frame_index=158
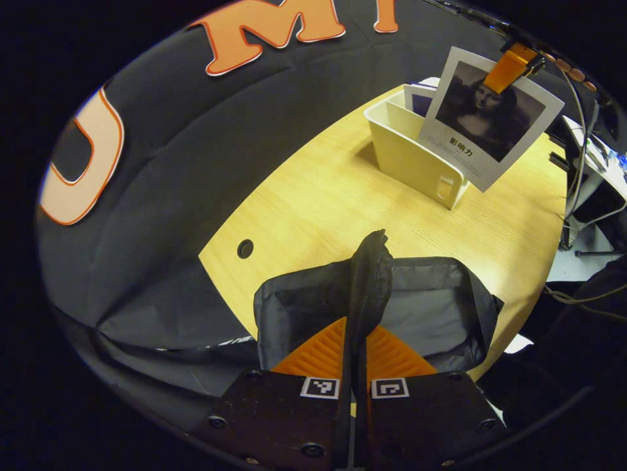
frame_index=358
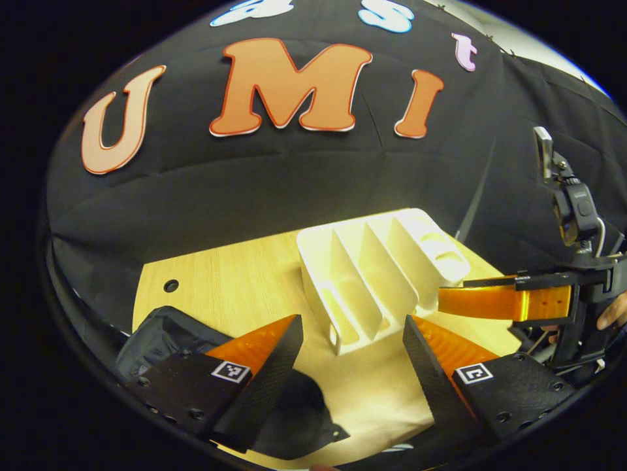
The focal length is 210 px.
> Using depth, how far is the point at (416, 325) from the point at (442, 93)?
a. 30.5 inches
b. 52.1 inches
a
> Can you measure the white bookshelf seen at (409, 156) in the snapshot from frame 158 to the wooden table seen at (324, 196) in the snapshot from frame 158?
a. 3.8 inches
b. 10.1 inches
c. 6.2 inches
b
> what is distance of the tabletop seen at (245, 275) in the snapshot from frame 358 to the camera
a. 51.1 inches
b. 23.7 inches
b
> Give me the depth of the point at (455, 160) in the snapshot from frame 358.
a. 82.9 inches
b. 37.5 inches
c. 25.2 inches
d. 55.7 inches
c
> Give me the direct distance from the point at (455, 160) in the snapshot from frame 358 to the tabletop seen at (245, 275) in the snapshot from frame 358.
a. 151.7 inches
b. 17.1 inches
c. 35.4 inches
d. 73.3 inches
c
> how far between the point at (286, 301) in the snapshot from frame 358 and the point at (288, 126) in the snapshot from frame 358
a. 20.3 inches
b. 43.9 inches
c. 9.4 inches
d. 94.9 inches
a
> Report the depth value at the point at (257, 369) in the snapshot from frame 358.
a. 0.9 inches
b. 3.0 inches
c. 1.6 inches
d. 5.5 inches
b
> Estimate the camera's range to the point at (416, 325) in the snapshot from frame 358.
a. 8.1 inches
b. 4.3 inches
b
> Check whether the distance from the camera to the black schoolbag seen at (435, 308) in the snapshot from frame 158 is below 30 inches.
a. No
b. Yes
b
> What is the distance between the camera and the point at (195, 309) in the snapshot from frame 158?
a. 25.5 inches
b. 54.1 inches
a
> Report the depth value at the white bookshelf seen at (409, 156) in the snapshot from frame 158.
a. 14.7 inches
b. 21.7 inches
a
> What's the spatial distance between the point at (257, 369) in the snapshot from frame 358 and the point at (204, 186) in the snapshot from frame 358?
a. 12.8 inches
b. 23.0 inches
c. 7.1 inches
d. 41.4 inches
b
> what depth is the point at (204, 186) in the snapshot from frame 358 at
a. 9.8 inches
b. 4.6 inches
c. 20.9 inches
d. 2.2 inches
c
